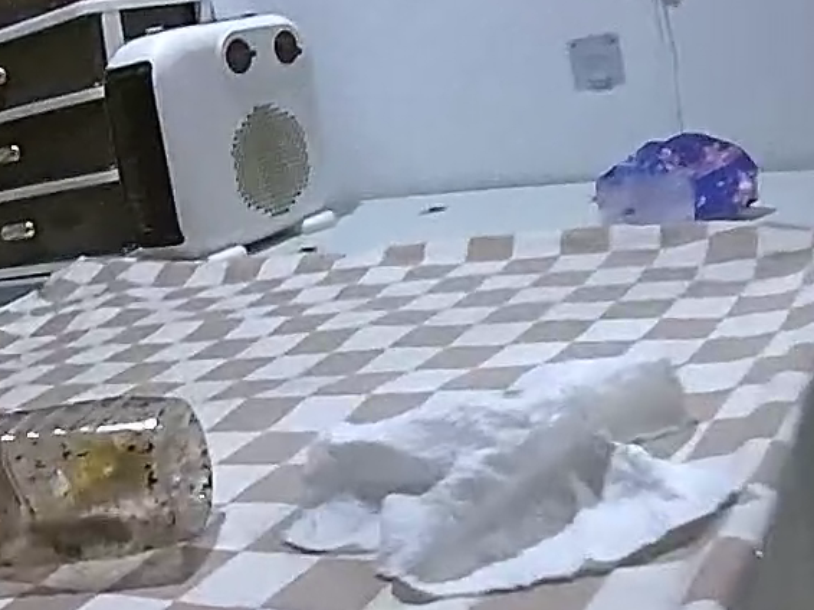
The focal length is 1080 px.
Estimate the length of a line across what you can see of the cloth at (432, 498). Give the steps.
Real size ≈ 14.9 cm
Edges: (288, 530), (652, 451)
Size in the image = √((652 − 288)² + (530 − 451)²) = 372 px
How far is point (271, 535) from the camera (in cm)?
42.9
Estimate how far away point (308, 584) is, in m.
0.385
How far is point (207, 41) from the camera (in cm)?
93.9
